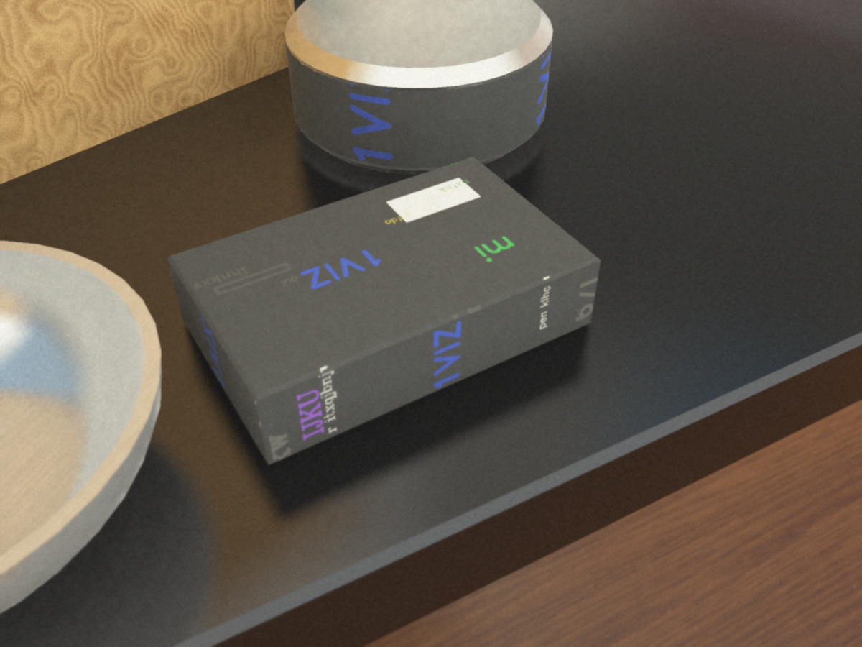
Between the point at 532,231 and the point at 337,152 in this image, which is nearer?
the point at 532,231

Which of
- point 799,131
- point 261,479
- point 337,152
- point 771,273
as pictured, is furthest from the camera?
point 799,131

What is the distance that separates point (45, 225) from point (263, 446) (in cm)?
11.6

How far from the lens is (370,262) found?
20.1cm

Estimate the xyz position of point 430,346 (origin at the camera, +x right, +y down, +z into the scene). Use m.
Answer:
(0.000, 0.005, 0.188)

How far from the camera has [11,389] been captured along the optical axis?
192mm

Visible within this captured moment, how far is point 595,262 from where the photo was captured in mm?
202

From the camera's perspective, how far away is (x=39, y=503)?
17.1 centimetres

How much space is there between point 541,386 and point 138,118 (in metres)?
0.173

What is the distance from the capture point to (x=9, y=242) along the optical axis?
0.625 ft

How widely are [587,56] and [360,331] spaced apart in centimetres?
19.5

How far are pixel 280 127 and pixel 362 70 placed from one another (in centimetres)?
5.3

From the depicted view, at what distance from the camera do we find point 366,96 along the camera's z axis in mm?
249

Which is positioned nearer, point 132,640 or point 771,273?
point 132,640

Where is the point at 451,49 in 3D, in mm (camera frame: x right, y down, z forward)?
(6, -80, 254)

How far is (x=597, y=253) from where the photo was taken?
238 millimetres

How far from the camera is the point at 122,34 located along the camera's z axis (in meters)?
0.271
